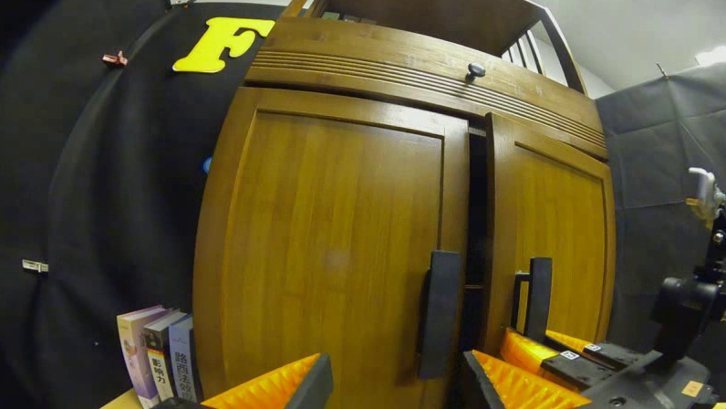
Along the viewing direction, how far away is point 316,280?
27.0 cm

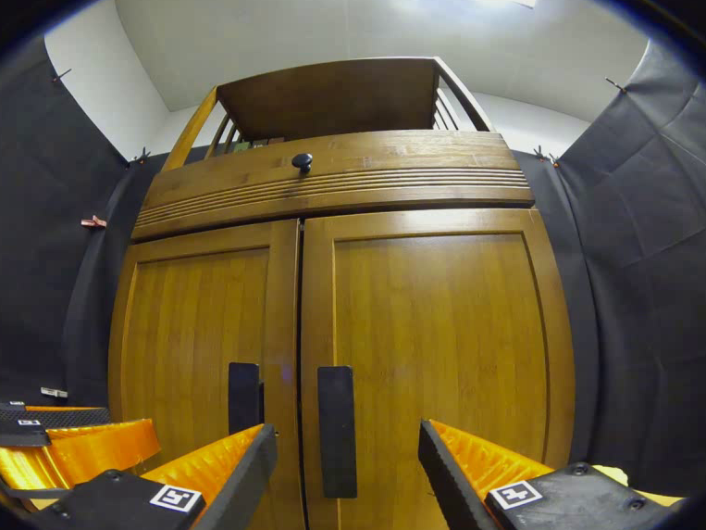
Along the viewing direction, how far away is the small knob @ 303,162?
35.0 cm

